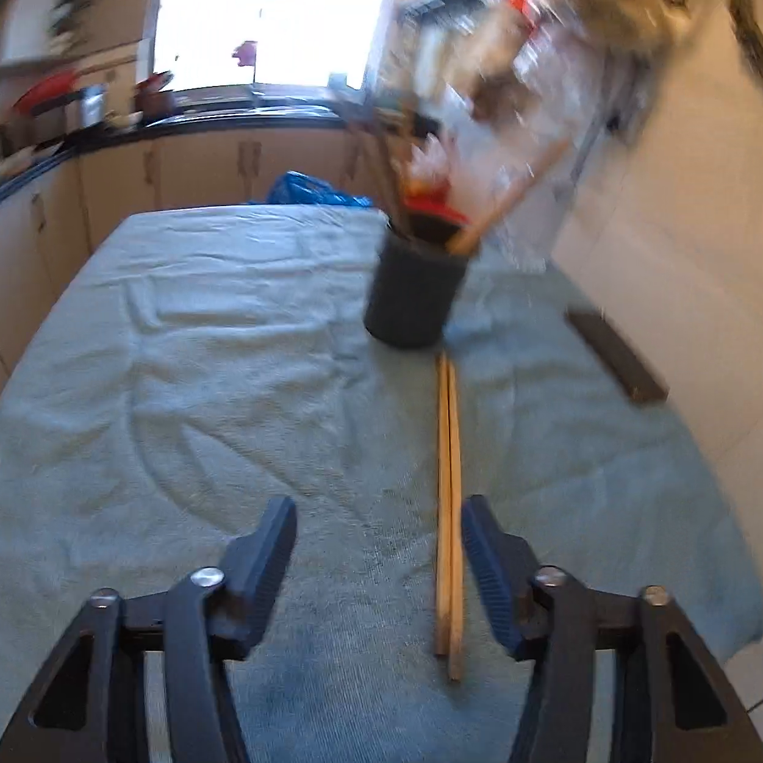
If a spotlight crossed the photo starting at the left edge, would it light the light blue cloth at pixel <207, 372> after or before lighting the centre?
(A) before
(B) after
(A) before
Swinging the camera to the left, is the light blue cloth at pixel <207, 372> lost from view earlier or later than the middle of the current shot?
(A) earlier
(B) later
(B) later
